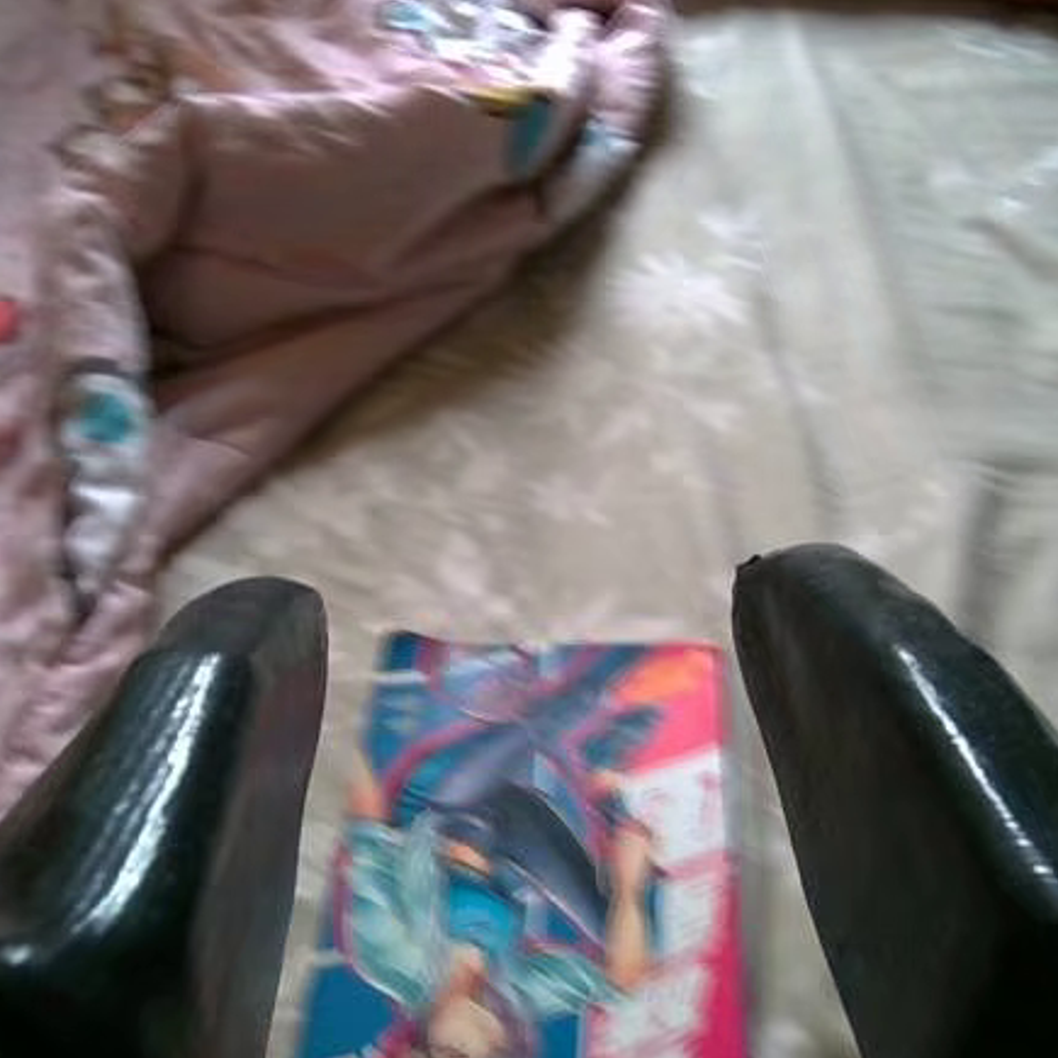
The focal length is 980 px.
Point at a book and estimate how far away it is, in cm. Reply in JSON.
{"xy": [524, 988], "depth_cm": 33.8}
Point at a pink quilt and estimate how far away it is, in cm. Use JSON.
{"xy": [86, 244], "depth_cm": 49.2}
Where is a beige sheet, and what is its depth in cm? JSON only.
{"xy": [942, 295], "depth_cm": 61.7}
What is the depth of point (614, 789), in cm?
38.8
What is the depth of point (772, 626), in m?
0.098
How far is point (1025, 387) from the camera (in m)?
0.556
